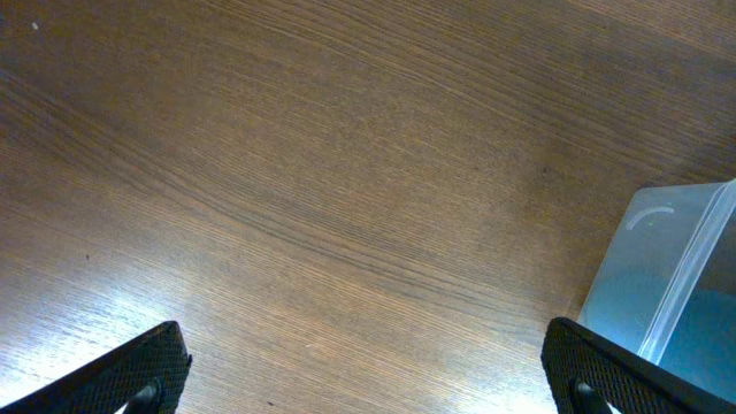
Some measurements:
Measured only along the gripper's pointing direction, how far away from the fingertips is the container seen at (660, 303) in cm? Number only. 9.4
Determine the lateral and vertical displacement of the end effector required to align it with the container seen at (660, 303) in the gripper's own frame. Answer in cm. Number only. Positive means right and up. (16.7, -6.9)
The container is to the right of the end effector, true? Yep
